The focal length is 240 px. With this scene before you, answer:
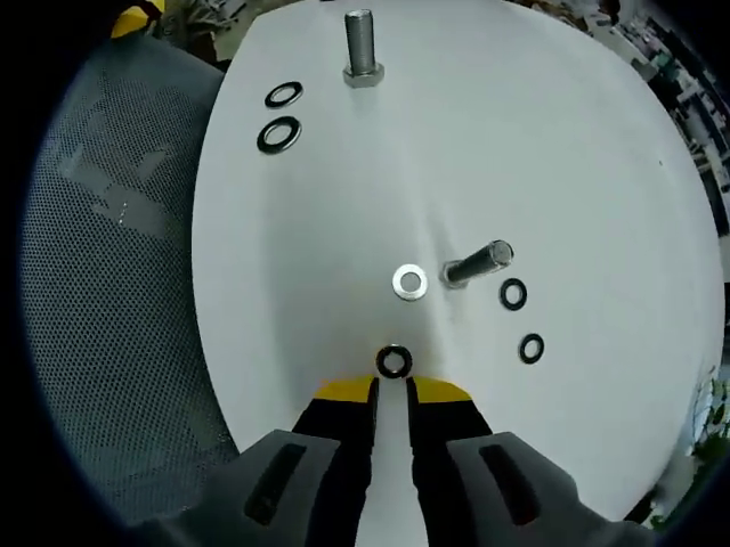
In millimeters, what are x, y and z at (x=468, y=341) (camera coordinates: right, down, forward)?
(49, 39, 127)

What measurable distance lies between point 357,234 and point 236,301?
8.8 centimetres

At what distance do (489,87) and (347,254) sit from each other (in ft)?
0.655

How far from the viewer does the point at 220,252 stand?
13.7cm

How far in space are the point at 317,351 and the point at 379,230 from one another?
7.7cm

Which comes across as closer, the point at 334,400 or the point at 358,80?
the point at 334,400

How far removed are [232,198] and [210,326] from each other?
90 mm

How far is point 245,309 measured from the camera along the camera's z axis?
13.1cm

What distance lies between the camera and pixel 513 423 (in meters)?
0.119

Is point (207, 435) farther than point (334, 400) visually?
Yes

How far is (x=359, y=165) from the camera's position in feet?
0.469

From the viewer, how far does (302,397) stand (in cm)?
12.4

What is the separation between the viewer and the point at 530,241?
135 mm

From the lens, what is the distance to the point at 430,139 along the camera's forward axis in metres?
0.146

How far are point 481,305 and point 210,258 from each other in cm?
17.9

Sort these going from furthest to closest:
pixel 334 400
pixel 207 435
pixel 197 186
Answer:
pixel 197 186
pixel 207 435
pixel 334 400

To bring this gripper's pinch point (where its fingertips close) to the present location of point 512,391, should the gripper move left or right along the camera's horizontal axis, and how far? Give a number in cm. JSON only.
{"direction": "right", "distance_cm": 7.0}

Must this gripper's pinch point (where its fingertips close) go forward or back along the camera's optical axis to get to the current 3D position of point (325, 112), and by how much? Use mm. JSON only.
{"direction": "forward", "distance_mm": 23}

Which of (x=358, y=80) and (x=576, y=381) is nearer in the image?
(x=576, y=381)

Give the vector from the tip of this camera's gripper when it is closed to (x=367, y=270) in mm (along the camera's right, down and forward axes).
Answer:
(-19, -56, 6)

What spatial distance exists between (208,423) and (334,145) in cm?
22.2

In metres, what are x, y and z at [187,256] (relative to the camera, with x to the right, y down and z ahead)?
(-0.153, -0.012, 0.144)

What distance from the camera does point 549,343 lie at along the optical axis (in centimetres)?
12.6

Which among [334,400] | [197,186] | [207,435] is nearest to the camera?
[334,400]

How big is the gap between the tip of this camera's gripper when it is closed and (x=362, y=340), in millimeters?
29

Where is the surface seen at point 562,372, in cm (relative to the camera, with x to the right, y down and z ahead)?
(12.5, 7.0, 12.2)

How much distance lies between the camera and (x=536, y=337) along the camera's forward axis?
126 mm
